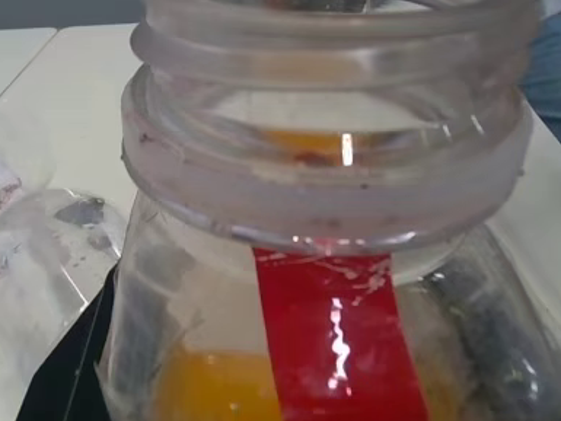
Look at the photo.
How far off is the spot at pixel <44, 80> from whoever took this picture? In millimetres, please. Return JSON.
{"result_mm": 464}

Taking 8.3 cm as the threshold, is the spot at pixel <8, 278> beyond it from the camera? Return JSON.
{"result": true}

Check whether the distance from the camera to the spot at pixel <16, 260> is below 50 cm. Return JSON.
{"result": true}

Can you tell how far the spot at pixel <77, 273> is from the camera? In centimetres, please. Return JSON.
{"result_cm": 20.1}

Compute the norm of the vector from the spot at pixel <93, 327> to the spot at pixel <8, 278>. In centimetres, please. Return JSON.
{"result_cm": 15.5}

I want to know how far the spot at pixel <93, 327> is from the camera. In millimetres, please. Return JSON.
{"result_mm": 72}

